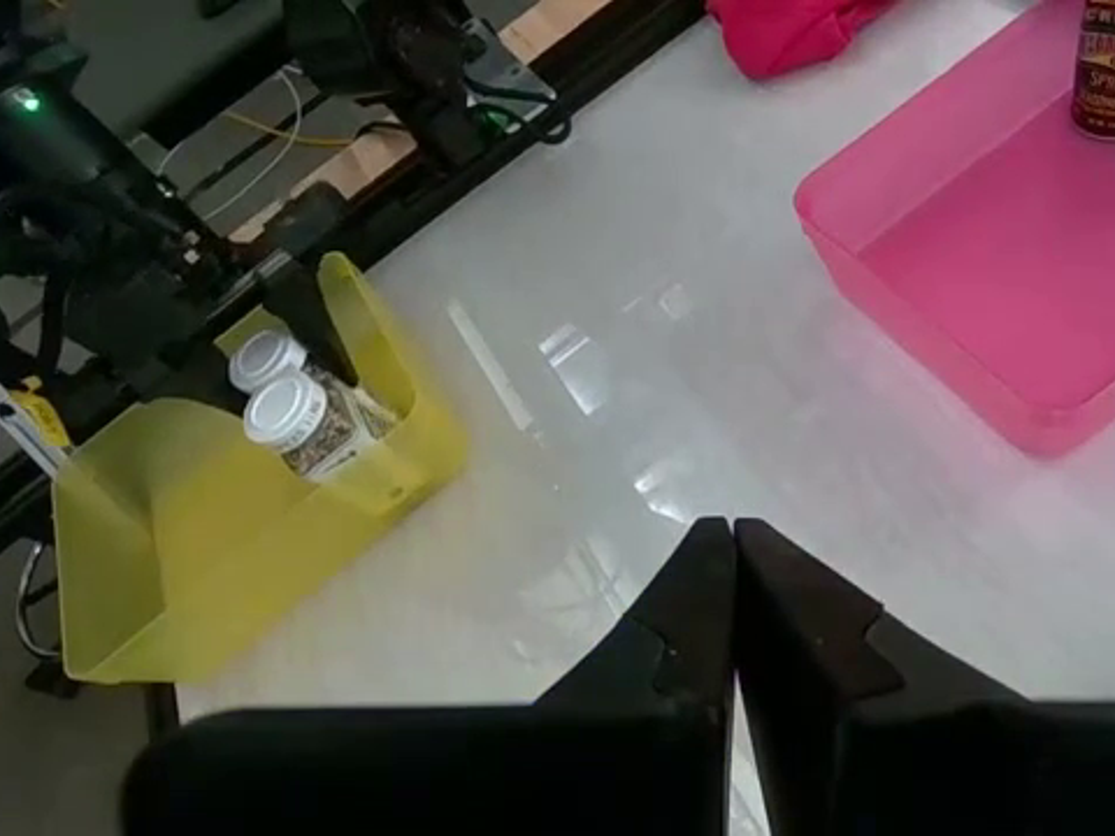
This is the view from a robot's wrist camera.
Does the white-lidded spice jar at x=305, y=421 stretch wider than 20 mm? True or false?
True.
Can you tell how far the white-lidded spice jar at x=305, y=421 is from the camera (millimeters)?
395 mm.
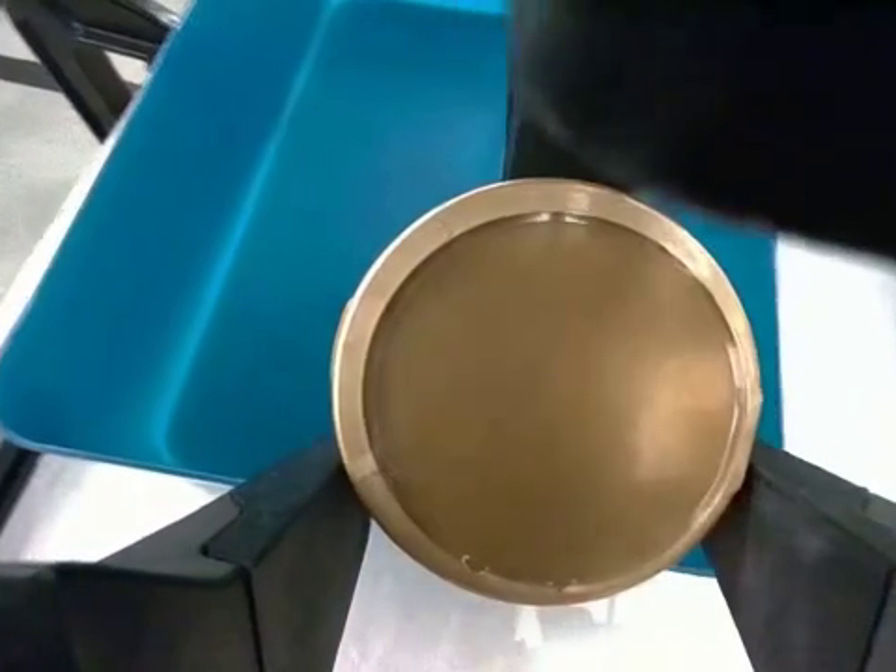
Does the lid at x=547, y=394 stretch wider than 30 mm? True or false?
True.
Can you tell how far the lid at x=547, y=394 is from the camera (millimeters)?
87 mm.
